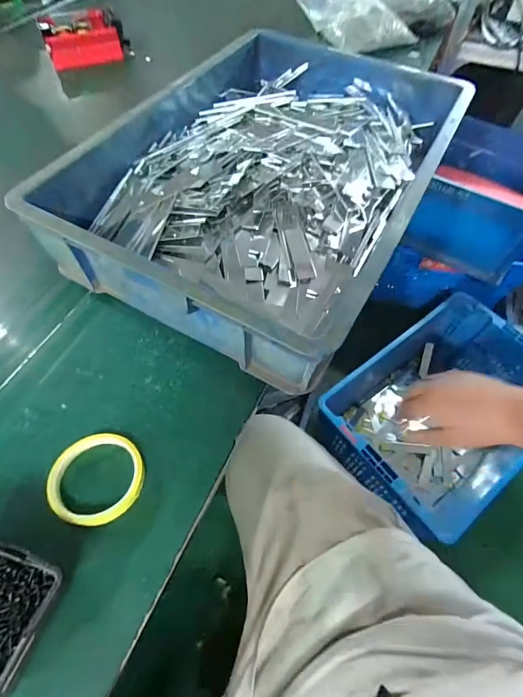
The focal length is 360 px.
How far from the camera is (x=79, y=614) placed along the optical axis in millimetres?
328

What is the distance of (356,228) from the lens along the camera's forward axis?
20.52 inches

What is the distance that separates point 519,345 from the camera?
1.013 metres

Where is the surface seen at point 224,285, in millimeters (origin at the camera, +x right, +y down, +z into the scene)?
(-52, -90, 515)

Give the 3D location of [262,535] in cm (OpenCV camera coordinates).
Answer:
(0.1, 25.4, 50.0)

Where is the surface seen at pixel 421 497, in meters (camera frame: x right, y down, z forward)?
(0.476, 0.440, 1.091)

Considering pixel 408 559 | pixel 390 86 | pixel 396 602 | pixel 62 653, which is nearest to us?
pixel 62 653

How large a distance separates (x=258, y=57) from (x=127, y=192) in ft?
1.345

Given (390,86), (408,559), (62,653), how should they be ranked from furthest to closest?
(390,86)
(408,559)
(62,653)

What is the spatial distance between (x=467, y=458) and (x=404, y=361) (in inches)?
13.54

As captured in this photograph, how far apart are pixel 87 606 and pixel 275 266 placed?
0.441 m

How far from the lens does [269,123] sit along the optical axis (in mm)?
595

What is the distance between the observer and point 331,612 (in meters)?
0.396

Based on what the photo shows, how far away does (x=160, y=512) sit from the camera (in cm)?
37.6

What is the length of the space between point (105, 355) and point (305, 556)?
0.351 metres

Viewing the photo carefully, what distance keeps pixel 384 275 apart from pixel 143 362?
0.960m

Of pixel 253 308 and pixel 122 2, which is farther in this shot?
pixel 122 2

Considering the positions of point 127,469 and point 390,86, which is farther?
point 390,86

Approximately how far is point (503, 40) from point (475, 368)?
933 mm

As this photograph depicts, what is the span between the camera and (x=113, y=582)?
34.1 cm

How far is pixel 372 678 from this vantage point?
0.320 meters

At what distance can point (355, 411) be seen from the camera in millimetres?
1212

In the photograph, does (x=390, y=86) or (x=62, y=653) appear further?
(x=390, y=86)
